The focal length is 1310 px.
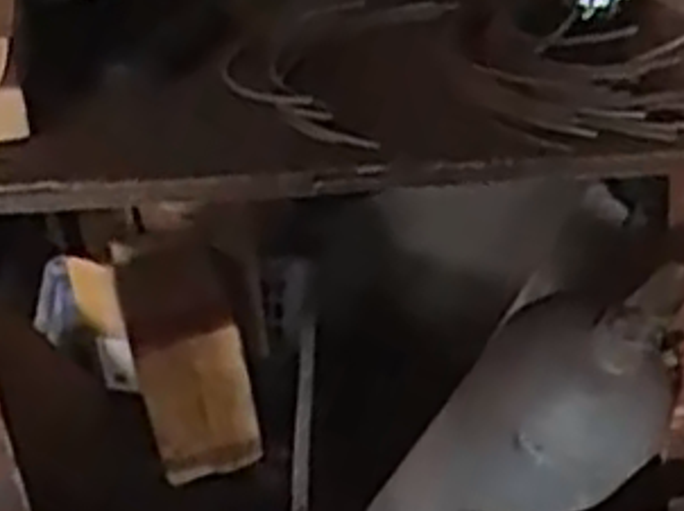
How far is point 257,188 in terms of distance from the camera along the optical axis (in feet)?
2.854

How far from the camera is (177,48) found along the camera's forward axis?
105.7 centimetres

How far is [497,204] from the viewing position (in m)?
1.523

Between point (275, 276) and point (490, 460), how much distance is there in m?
0.597

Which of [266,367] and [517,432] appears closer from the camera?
[517,432]

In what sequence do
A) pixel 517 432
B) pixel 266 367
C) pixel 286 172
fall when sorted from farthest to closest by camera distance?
pixel 266 367 → pixel 517 432 → pixel 286 172

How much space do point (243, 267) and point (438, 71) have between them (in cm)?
58.5

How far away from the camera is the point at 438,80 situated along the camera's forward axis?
0.986 m

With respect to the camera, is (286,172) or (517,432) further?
(517,432)

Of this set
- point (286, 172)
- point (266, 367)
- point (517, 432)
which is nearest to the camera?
point (286, 172)

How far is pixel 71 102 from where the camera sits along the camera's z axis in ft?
3.168

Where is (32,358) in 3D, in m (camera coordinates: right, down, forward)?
(-0.350, 0.116, 1.523)

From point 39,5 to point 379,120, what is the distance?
29.7 centimetres

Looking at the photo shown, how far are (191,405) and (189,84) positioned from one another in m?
0.491

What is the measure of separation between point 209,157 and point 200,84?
0.088 m

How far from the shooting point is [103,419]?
153.4 centimetres

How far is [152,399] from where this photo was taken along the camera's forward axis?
1.413m

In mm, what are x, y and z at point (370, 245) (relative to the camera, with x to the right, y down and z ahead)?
(37, -13, 1686)

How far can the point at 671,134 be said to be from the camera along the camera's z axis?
0.888 m

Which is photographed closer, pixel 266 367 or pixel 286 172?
pixel 286 172

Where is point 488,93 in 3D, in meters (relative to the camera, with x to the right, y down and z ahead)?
(0.105, -0.116, 0.926)

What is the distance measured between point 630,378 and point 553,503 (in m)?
0.154

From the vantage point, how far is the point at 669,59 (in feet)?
2.880
